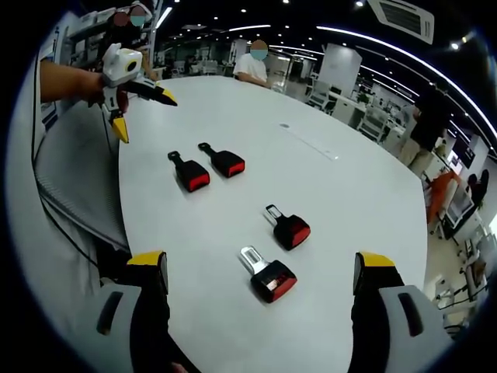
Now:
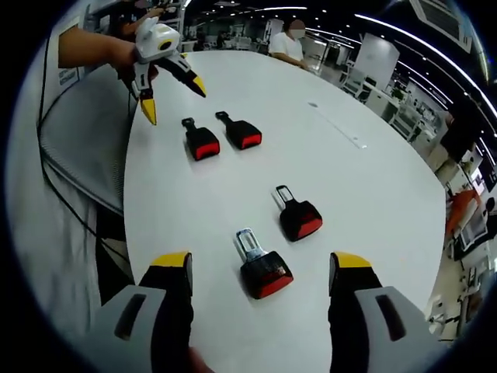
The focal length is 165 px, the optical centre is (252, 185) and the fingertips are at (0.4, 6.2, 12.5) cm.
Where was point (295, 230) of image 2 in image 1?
[289, 240]
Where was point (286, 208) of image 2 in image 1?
[278, 224]
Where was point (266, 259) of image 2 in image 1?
[271, 268]
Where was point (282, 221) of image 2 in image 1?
[276, 235]
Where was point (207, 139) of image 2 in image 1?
[197, 171]
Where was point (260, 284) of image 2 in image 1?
[270, 290]
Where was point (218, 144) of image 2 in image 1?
[208, 175]
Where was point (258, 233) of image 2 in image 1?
[258, 248]
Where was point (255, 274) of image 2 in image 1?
[264, 282]
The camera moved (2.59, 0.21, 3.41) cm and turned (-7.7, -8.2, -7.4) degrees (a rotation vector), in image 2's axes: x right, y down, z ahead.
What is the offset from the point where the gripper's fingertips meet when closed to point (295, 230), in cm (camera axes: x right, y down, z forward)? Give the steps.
Match in image 1: (289, 240)
Lens distortion: small
Without the rotation = (289, 240) rotated by (7.7, 8.2, 7.4) degrees = (307, 224)
Parallax in x = 307 - 295 = 12 px
Pixels from centre = 307 - 252 = 55 px
Depth = (focal length * move right - pixels from centre * move ahead) / parallax = (165 * 2.59 - 55 * 3.41) / 12 = (427.35 - 187.55) / 12 = 239.8 / 12 = 20.0 cm
Right of the camera ≈ 5.4 cm
Down from the camera ≈ 5.7 cm
Offset = (right, down, depth) - fingertips = (5.4, 5.7, 20.0) - (0.4, 6.2, 12.5) = (5.0, -0.5, 7.5) cm
Between the fingers? no
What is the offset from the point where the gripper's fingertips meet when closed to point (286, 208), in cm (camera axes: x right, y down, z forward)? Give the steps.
Match in image 1: (278, 224)
Lens distortion: small
Without the rotation = (278, 224) rotated by (7.7, 8.2, 7.4) degrees = (298, 207)
Parallax in x = 298 - 286 = 12 px
Pixels from centre = 298 - 252 = 46 px
Depth = (focal length * move right - pixels from centre * move ahead) / parallax = (165 * 2.59 - 46 * 3.41) / 12 = (427.35 - 156.86) / 12 = 270.49 / 12 = 22.5 cm
Right of the camera ≈ 4.8 cm
Down from the camera ≈ 3.2 cm
Offset = (right, down, depth) - fingertips = (4.8, 3.2, 22.5) - (0.4, 6.2, 12.5) = (4.4, -3.0, 10.0) cm
Between the fingers? no
